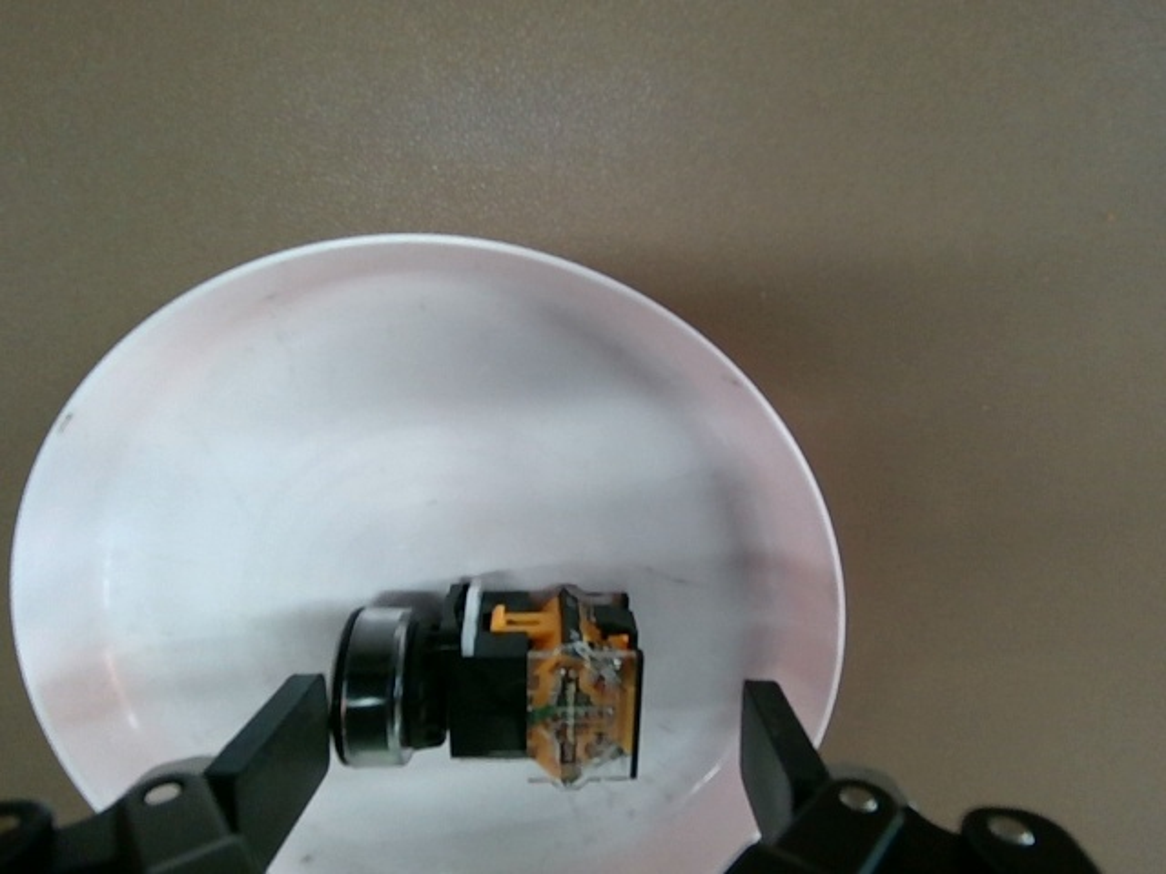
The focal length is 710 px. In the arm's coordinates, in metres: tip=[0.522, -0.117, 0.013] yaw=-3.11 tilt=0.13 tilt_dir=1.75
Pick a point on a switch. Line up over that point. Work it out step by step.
Switch: pixel (489, 685)
Going straight down, the gripper lands at: (540, 696)
Error right in the image ≈ -0.011 m
Error up in the image ≈ 0.011 m
Image right, in the arm's axes = (cos(yaw), sin(yaw)) = (cos(-3.11), sin(-3.11)) = (-1.000, -0.032)
Image up, in the arm's axes = (-sin(yaw), cos(yaw)) = (0.032, -1.000)
Move = error right × image right + error up × image up = -0.011 × (-1.000, -0.032) + 0.011 × (0.032, -1.000) = (0.011, -0.011) m
Goal = tip + move = (0.522, -0.117) + (0.011, -0.011) = (0.533, -0.128) m
Distance to move = √(0.011² + (-0.011)²) = 0.016 m
Lined up already (within 0.02 m)? 0.016 < 0.02, so yes
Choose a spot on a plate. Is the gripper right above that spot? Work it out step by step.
Plate: pixel (365, 417)
Going straight down, the gripper lands at: (540, 696)
Error right in the image ≈ -0.039 m
Error up in the image ≈ 0.064 m
Image right, in the arm's axes = (cos(yaw), sin(yaw)) = (cos(-3.11), sin(-3.11)) = (-1.000, -0.032)
Image up, in the arm's axes = (-sin(yaw), cos(yaw)) = (0.032, -1.000)
Move = error right × image right + error up × image up = -0.039 × (-1.000, -0.032) + 0.064 × (0.032, -1.000) = (0.041, -0.063) m
Goal = tip + move = (0.522, -0.117) + (0.041, -0.063) = (0.563, -0.180) m
Distance to move = √(0.041² + (-0.063)²) = 0.075 m
Lined up (within 0.02 m)? 0.075 ≥ 0.02, so no
